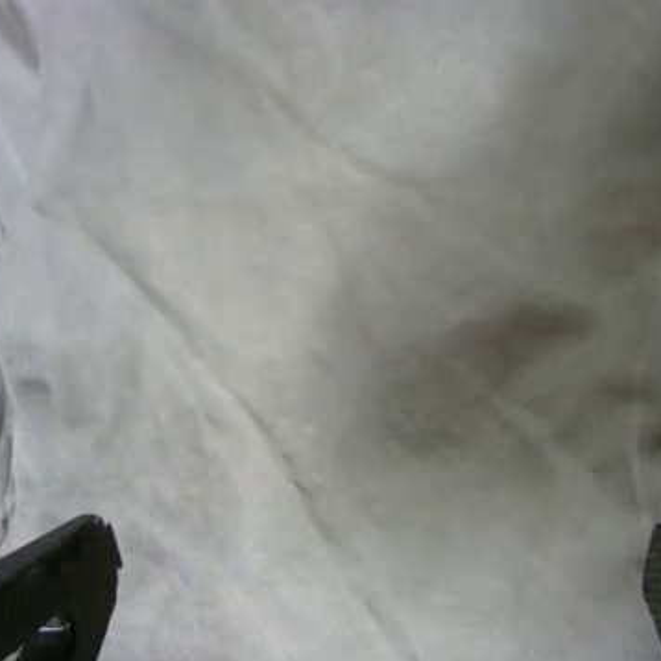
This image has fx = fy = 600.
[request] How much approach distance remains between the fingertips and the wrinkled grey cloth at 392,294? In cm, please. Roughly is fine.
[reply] 8
